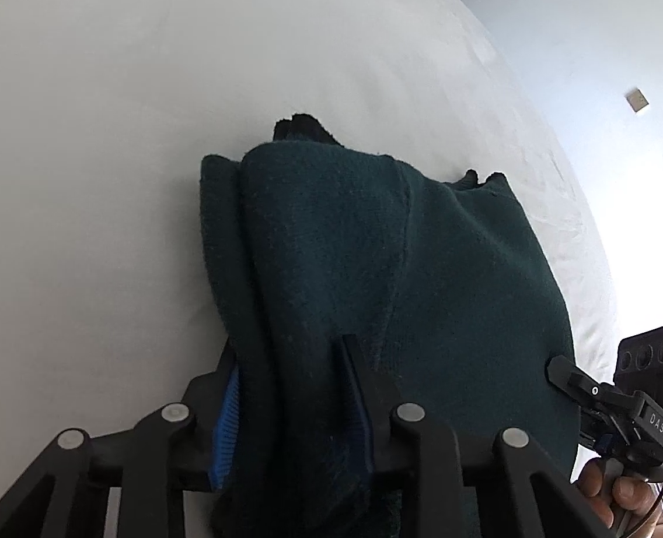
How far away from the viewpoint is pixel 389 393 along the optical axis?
0.301 feet

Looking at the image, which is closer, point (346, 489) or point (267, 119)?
point (346, 489)

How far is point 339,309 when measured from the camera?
0.133 meters

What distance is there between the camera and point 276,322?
115 millimetres

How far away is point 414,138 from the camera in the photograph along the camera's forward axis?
31.3 cm

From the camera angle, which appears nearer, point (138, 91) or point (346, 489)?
point (346, 489)

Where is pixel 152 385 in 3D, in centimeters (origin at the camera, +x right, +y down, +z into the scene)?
(-6.8, 4.6, 12.2)

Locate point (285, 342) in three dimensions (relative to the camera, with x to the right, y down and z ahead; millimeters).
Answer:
(-14, 24, 114)

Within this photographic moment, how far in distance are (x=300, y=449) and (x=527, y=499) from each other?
0.076 m

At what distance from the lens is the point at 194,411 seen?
0.076m

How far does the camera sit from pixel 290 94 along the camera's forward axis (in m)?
0.235

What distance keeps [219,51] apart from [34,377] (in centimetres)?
23.2

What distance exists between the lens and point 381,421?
0.261 feet

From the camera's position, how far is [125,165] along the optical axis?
0.484 ft

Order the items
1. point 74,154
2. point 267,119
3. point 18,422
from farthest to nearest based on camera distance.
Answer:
point 267,119 > point 74,154 > point 18,422

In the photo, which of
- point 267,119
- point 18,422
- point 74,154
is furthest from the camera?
point 267,119

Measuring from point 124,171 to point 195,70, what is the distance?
95 mm

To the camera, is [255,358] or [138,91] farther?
[138,91]

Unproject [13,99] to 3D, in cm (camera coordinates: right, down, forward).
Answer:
(-16.2, -8.8, 11.5)

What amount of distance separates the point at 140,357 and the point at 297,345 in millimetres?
65

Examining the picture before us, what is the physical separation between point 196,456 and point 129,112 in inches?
6.82

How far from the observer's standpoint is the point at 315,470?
0.343 feet

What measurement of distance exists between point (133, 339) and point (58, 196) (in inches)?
2.90
